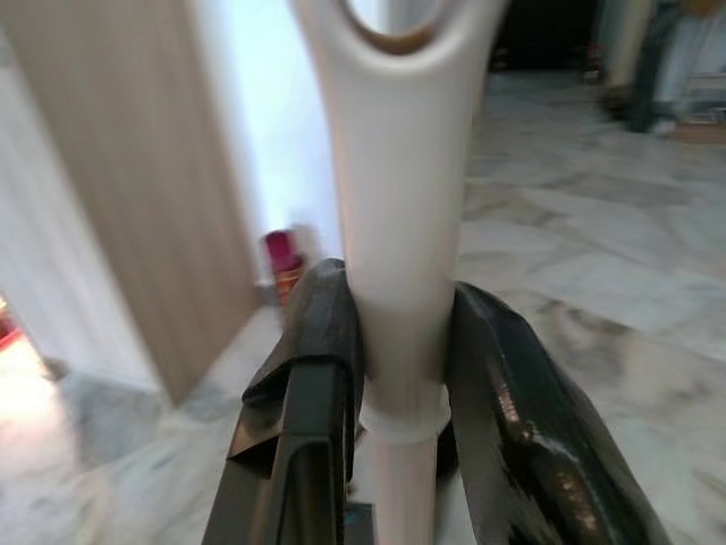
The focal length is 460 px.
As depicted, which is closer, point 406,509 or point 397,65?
point 397,65

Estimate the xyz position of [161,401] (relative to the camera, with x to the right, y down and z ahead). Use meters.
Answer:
(-0.510, 0.325, 1.145)

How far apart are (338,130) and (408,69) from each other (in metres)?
0.01

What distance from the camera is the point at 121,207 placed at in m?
0.92

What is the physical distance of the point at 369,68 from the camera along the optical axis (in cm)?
6.1

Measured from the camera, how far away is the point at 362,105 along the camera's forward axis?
64mm

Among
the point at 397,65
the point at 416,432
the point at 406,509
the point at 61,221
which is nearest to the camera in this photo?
the point at 397,65

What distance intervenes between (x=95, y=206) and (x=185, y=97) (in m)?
0.33

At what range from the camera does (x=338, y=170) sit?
7.4 cm

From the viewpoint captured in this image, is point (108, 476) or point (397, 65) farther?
point (108, 476)

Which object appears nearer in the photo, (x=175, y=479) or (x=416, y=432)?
(x=416, y=432)

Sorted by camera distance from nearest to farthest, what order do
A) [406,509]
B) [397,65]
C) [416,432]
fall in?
1. [397,65]
2. [416,432]
3. [406,509]

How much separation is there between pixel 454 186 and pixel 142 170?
3.341 ft

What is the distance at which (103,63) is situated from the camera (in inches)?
34.02

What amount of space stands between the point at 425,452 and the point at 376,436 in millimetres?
14

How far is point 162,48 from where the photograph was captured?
0.97m

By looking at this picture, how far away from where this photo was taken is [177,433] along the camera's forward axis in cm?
105.5

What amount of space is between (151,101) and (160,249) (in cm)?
30.8

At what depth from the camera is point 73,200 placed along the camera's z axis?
840mm

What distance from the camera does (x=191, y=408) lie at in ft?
3.67

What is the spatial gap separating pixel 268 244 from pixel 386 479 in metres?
1.07

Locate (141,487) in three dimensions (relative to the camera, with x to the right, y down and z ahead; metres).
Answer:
(-0.464, 0.446, 0.947)

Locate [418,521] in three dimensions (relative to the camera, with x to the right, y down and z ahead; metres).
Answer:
(0.014, 0.072, 0.132)
